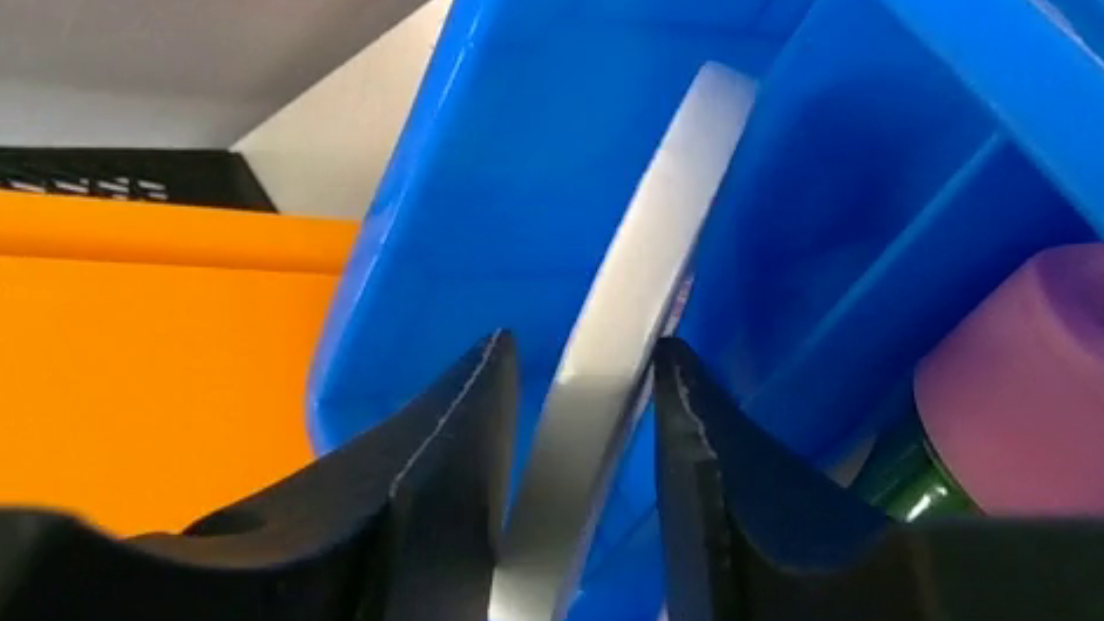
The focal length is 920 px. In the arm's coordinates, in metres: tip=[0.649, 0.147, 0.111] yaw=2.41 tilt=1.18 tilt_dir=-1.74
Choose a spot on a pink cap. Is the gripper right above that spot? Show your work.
Pink cap: pixel (1081, 373)
Where the gripper would land: (878, 340)
Offset right in the picture: about 0.063 m
Offset up in the picture: about 0.002 m
Picture right, in the arm's axes = (cos(yaw), sin(yaw)) = (cos(2.41), sin(2.41)) = (-0.744, 0.668)
Picture up, in the arm's axes = (-sin(yaw), cos(yaw)) = (-0.668, -0.744)
Move = offset right * picture right + offset up * picture up = 0.063 * (-0.744, 0.668) + 0.002 * (-0.668, -0.744) = (-0.048, 0.041) m
New position = tip + move = (0.649, 0.147) + (-0.048, 0.041) = (0.601, 0.188) m
Distance to move = sqrt((-0.048)^2 + 0.041^2) = 0.063 m
Lined up (within 0.02 m)? 0.063 >= 0.02, so no
